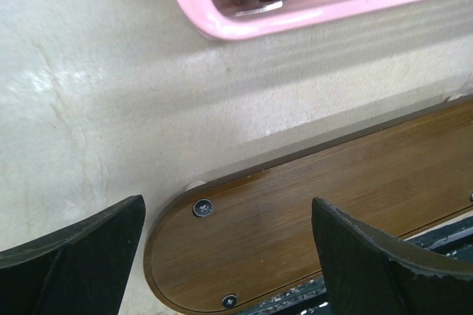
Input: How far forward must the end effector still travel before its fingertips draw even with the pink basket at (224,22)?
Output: 1.3 centimeters
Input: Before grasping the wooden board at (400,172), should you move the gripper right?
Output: yes
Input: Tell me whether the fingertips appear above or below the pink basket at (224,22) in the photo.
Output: below
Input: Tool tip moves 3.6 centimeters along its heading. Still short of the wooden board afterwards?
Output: yes
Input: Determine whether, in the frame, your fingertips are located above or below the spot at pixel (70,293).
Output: above
